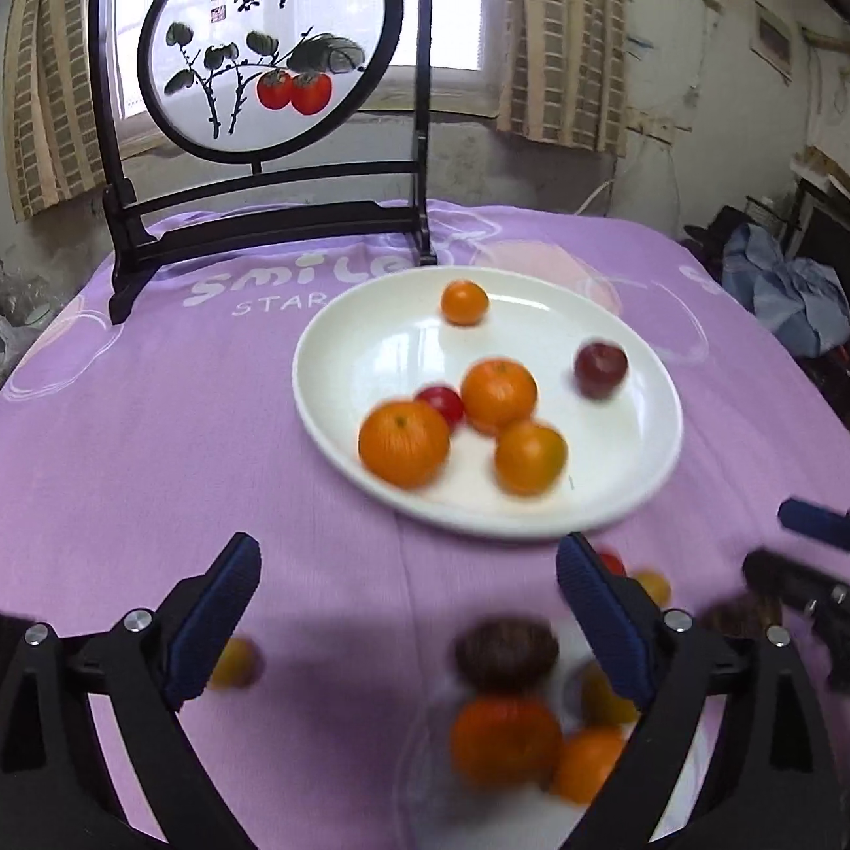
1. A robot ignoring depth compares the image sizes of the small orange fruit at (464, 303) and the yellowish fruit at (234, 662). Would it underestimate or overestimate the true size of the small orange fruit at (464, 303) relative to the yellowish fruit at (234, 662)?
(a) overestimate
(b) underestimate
(b)
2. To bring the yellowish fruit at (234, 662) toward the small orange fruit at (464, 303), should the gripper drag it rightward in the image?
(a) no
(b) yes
(b)
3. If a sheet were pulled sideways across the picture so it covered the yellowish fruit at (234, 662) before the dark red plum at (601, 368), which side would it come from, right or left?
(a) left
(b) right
(a)
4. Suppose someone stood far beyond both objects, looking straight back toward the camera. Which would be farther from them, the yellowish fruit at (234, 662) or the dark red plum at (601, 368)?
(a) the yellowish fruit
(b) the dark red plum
(a)
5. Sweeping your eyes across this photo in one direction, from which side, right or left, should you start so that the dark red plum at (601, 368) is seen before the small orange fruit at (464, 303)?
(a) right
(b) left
(a)
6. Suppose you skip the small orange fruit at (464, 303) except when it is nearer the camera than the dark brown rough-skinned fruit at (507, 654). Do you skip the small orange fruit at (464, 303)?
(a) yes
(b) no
(a)
